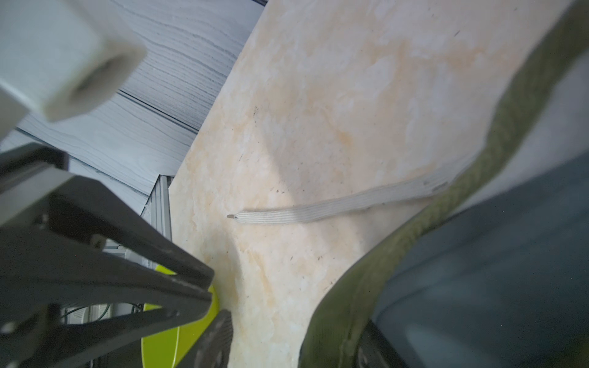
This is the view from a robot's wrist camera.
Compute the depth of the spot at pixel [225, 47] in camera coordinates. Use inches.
12.8 in.
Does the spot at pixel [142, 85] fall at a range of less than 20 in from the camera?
Yes.
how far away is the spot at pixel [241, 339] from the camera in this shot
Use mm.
198 mm.
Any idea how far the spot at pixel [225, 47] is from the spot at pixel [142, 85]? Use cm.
14.4 cm.
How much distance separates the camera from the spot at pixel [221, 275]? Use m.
0.240 m.
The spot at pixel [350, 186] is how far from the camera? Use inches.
5.6 in.
